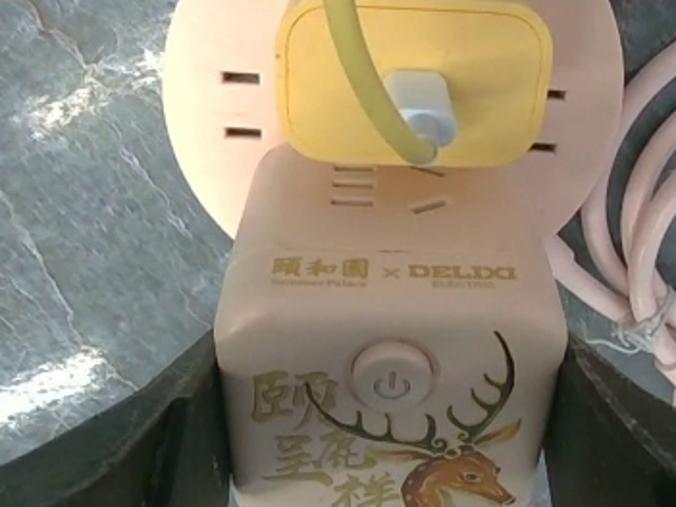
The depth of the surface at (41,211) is 21cm.
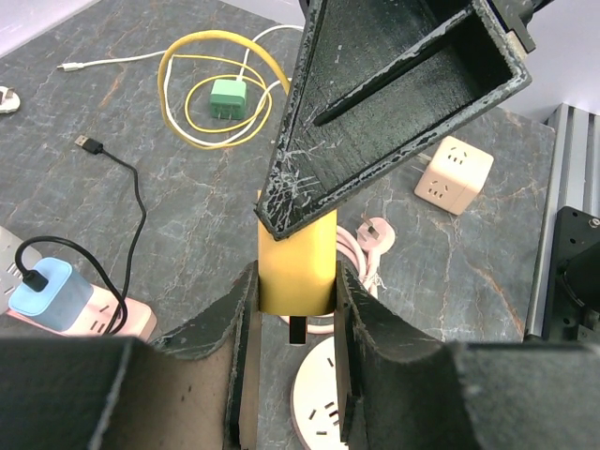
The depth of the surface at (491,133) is 49cm.
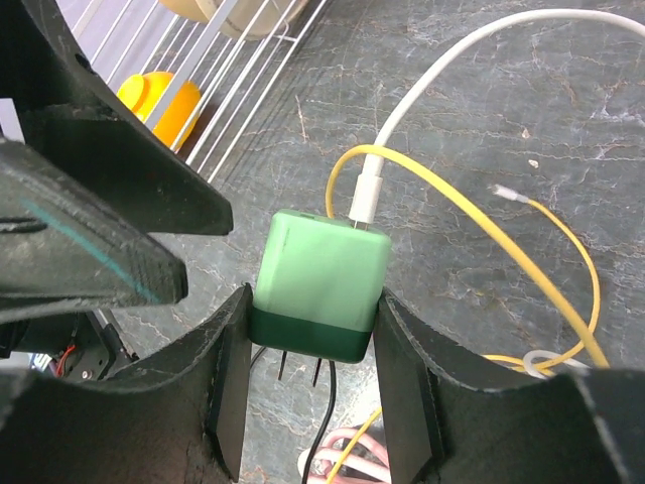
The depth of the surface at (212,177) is 46cm.
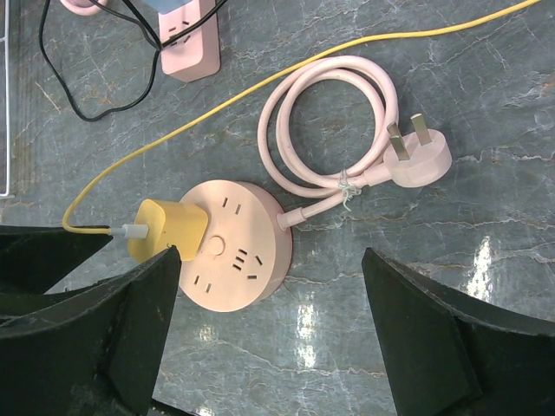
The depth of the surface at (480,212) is 20cm.
